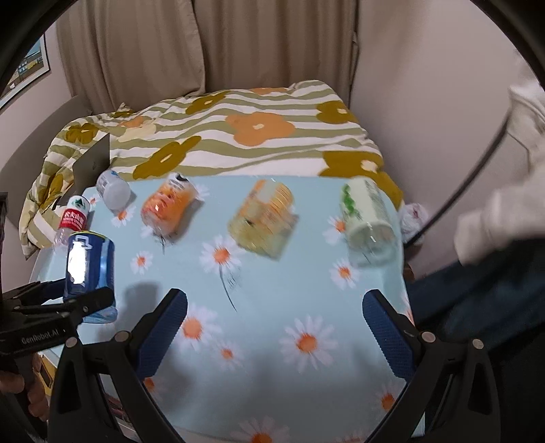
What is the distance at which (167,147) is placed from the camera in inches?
30.73

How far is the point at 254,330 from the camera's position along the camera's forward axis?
0.22 m

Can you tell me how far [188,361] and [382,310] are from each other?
0.22 metres

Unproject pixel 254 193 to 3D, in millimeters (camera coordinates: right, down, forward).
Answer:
(-24, -50, 264)

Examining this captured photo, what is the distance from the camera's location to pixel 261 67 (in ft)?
3.61

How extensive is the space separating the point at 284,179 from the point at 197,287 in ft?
0.75

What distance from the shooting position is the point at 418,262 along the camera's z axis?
653 millimetres

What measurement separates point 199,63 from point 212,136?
73.7 cm

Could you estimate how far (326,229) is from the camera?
29.7 centimetres

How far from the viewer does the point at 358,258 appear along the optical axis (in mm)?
269

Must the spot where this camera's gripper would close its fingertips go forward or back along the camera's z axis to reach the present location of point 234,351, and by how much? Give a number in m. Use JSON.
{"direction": "forward", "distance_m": 0.076}

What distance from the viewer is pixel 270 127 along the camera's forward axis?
80.6cm

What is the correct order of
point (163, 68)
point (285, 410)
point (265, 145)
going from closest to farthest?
point (285, 410) < point (265, 145) < point (163, 68)

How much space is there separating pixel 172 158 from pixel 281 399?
0.80 metres

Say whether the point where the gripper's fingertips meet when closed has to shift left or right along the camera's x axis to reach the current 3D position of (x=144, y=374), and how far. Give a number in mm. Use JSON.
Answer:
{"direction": "left", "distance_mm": 52}

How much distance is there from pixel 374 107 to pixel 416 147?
0.43m

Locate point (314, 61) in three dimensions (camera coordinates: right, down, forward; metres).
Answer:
(0.293, -1.205, 1.094)

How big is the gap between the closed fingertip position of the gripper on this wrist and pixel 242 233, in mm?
136

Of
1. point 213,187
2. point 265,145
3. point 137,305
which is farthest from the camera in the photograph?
point 265,145

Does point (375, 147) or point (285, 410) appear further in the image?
point (375, 147)

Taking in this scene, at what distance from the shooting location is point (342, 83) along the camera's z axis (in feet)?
3.59

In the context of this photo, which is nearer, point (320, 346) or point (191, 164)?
point (320, 346)

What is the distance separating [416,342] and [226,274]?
0.23 meters

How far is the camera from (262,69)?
111.1 cm

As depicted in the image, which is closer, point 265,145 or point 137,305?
point 137,305

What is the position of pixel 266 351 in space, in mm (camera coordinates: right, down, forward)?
(-7, 133, 206)

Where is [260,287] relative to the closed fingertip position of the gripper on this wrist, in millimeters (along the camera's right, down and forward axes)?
(-17, 31, 122)
